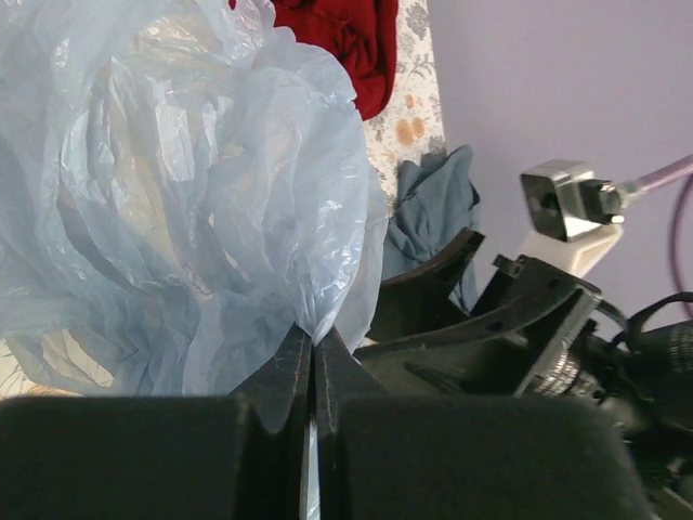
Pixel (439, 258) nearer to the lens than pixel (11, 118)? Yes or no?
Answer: no
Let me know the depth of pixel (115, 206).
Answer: approximately 14.7cm
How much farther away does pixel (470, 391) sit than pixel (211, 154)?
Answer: approximately 8.2cm
